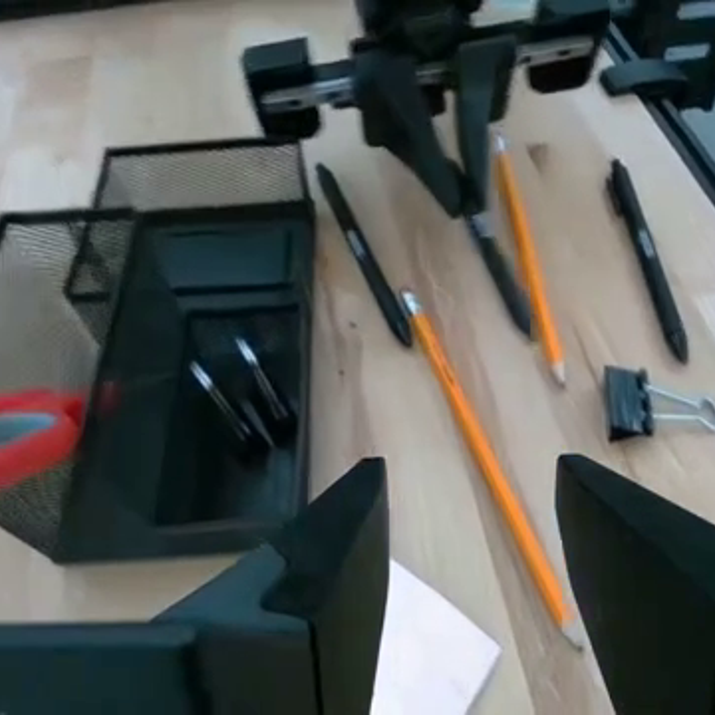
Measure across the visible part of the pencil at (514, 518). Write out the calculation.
Physical span ≈ 18.4 cm
Endpoints: (401, 291), (579, 648)
Span in the image = sqrt((579 - 401)^2 + (648 - 291)^2) = 399 px
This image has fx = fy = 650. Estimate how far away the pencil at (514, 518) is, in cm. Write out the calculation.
Distance from the camera = focal length * physical span / span in the image = 650 * 18.4 / 399 = 30.0 cm
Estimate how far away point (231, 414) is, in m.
0.288
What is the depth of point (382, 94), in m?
0.294
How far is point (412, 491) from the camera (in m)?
0.277
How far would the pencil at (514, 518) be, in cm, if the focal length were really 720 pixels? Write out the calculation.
Distance from the camera = focal length * physical span / span in the image = 720 * 18.4 / 399 = 33.2 cm
